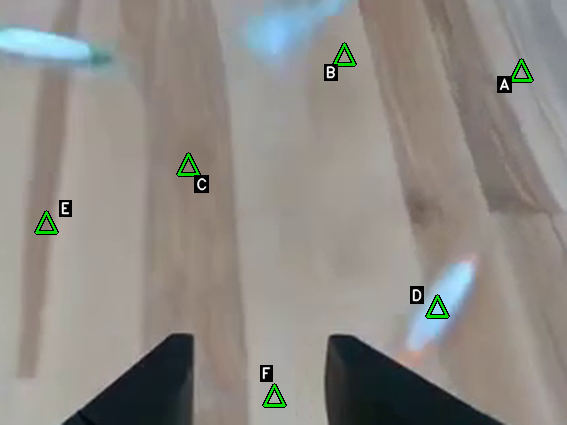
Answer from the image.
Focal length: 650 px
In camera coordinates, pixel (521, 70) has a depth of 0.421 m.
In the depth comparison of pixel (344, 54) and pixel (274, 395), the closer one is pixel (274, 395).
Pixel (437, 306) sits 0.312 m from the camera.
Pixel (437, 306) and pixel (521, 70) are 0.184 m apart.
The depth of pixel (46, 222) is 0.303 m.
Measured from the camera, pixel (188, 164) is 0.337 m away.
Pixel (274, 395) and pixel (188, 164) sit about 0.130 m from each other.
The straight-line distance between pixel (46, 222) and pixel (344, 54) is 0.206 m.
